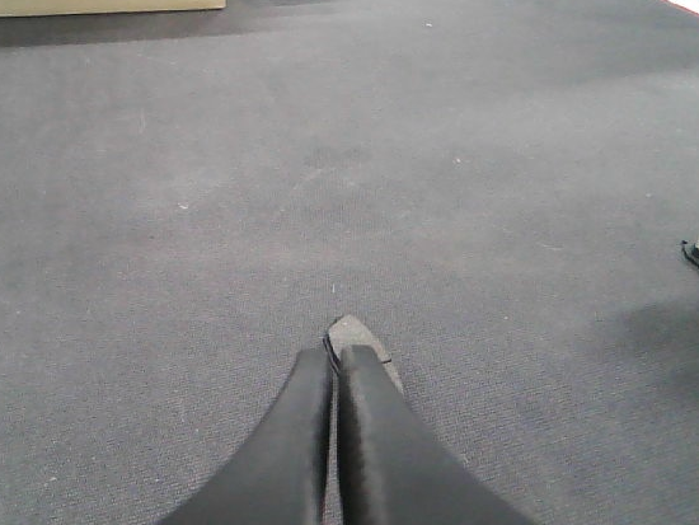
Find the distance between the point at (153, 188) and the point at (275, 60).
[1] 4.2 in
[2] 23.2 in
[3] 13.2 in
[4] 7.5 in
[3] 13.2 in

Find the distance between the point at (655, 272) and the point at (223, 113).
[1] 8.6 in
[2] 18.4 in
[2] 18.4 in

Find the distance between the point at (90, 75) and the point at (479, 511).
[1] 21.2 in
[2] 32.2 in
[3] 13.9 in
[2] 32.2 in

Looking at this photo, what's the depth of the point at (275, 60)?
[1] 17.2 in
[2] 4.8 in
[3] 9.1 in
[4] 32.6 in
[4] 32.6 in

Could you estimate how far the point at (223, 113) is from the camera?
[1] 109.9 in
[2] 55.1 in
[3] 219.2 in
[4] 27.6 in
[4] 27.6 in

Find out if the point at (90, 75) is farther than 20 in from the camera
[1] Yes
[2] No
[1] Yes

